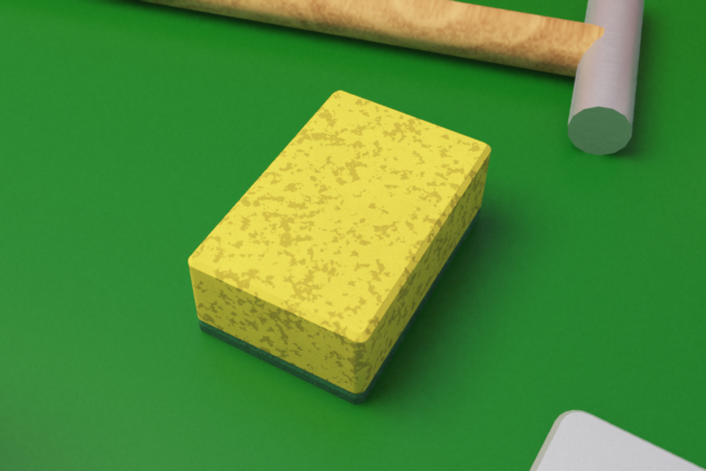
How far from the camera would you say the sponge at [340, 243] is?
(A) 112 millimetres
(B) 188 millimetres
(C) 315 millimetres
(C) 315 millimetres

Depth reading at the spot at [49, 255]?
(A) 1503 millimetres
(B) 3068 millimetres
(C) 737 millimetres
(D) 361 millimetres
(D) 361 millimetres

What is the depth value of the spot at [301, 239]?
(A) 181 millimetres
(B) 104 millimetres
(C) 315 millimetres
(C) 315 millimetres

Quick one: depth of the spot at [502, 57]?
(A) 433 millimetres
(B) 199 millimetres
(A) 433 millimetres

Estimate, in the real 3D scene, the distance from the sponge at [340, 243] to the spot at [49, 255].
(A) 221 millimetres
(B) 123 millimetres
(B) 123 millimetres

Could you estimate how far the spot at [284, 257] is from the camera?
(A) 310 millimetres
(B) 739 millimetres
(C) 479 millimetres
(A) 310 millimetres

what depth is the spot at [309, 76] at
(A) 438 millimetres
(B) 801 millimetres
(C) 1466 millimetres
(A) 438 millimetres

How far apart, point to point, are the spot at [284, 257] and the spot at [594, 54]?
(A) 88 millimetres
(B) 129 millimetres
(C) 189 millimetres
(C) 189 millimetres

